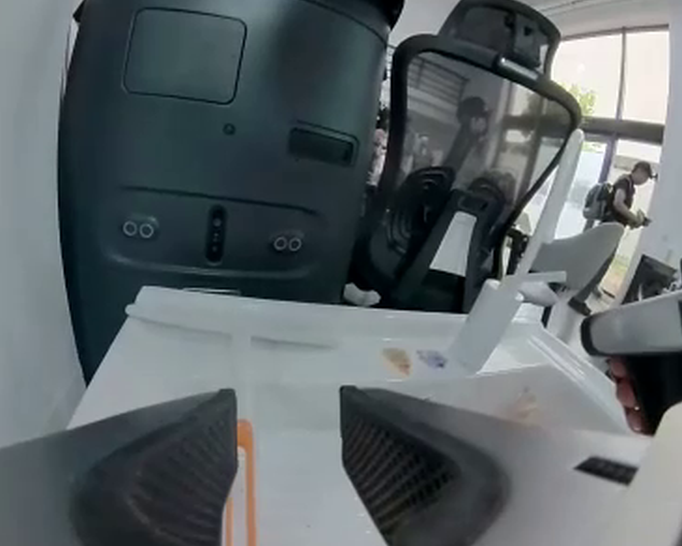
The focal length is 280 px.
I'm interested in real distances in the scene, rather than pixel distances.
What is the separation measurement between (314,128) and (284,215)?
0.464ft

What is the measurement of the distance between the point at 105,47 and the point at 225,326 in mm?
403

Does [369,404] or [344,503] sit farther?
[344,503]

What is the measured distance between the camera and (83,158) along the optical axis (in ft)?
0.879

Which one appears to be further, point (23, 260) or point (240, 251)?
point (240, 251)

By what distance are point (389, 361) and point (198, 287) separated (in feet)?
0.989

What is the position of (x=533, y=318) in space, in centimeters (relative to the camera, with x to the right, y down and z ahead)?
(39.5, 9.5, 54.1)

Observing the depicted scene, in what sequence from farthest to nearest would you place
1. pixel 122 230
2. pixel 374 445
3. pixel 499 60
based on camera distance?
pixel 499 60 > pixel 122 230 > pixel 374 445

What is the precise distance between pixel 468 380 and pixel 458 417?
339mm

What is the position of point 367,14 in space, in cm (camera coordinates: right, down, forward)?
(6.1, -40.5, 35.1)

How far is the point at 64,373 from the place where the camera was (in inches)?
11.22

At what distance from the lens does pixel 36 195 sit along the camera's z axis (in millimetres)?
193

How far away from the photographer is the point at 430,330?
0.418 meters

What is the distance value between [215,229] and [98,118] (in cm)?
23.3

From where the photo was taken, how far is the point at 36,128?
16.6 cm

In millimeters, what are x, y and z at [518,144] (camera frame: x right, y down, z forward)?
(447, -302, 622)

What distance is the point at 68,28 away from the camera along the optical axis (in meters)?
0.155

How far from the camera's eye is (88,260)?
32.1 centimetres

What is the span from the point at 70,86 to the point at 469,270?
2.961ft

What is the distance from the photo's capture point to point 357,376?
1.020ft

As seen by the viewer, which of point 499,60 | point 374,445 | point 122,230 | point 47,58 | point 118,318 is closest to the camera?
point 374,445

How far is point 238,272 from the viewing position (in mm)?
425

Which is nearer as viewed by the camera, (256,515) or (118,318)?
(256,515)
